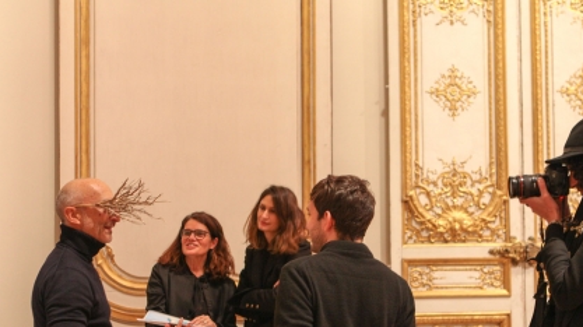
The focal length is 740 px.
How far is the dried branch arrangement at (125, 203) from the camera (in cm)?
240.0
